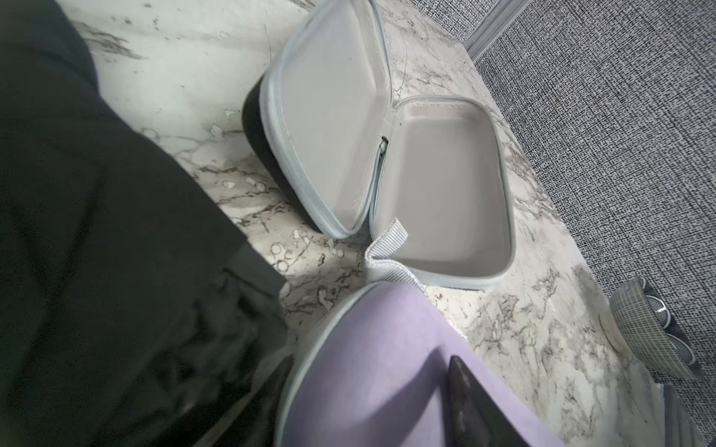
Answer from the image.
How far is point (487, 255) from point (494, 324), in millimetres? No need to be exact. Digits only. 63
Which is the closer of the two, point (509, 69) or point (460, 351)? point (460, 351)
Tell me the distance from the camera to point (593, 105). [millimetres] No need to be exact. Digits only. 471
In three-dimensional space, how far apart are point (298, 170) and point (492, 362), in millimetres? No need to be exact. Digits only. 170
Estimate how far from the lens point (492, 362) is. [millimetres] No need to be exact. Digits only. 169
So how far away from us is point (487, 255) in this picture, in millimetres? No need to be exact. Digits only. 155
Give the depth of point (494, 324) relative to the camera. [millimetres] No need to be exact. Digits only. 186
